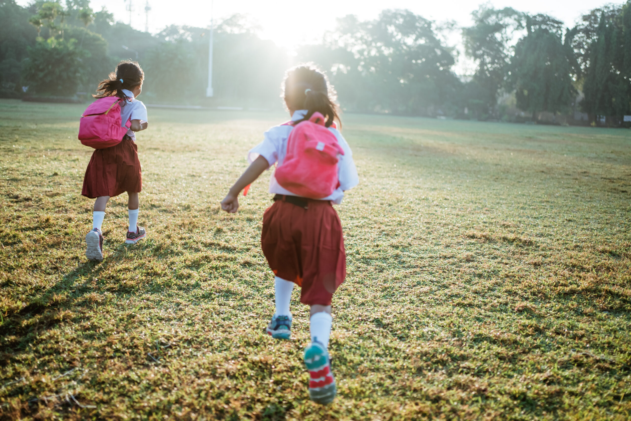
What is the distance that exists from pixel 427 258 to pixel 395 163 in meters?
5.36

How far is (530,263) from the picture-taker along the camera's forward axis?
10.6 ft

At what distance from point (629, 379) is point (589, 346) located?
26cm

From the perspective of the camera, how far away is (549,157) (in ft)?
34.3

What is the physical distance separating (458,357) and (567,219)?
3435 mm

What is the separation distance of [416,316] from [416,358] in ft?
1.44

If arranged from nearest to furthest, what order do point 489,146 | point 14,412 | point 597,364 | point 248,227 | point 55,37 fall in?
point 14,412 < point 597,364 < point 248,227 < point 489,146 < point 55,37

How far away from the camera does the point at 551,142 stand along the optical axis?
608 inches

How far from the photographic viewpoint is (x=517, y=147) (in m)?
13.1

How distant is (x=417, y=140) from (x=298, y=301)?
1271 cm

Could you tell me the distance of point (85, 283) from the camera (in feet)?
8.23

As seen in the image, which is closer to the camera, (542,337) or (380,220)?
(542,337)

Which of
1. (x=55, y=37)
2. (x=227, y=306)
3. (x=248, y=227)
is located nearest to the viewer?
(x=227, y=306)

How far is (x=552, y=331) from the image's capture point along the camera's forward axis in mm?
2207

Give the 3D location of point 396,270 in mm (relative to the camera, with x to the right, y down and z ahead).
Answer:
(596, 442, 3016)

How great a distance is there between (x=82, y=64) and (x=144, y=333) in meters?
34.0

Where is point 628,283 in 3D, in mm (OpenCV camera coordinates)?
(2205, 513, 2885)

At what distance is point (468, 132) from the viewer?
20.5 metres

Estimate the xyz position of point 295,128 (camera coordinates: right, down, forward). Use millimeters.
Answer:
(-80, -330, 1645)

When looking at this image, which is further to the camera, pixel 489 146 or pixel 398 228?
pixel 489 146

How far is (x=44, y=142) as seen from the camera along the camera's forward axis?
830cm

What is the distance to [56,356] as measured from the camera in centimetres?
180

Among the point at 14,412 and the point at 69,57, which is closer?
the point at 14,412
